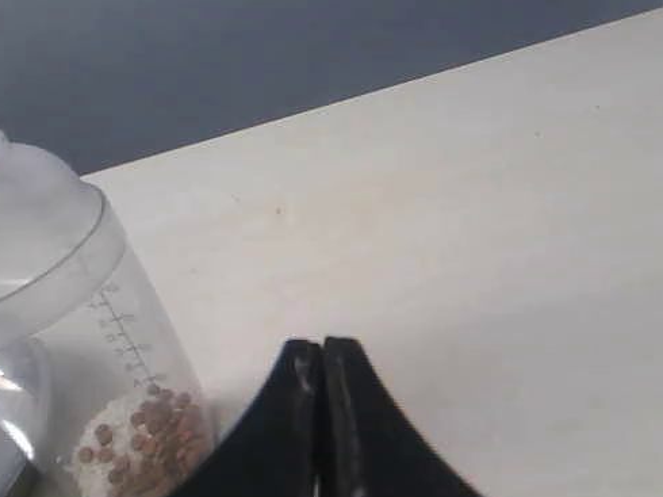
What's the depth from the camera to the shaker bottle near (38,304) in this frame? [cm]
It's 24.0 centimetres away.
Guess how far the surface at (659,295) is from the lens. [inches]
Depth: 13.3 inches.
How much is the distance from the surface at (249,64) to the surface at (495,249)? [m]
Roughly 0.609 metres in a straight line.
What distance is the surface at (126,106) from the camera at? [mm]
Somewhere near 942 millimetres.
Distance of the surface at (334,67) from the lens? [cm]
92.1 centimetres or so.
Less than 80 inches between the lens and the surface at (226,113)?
Yes.
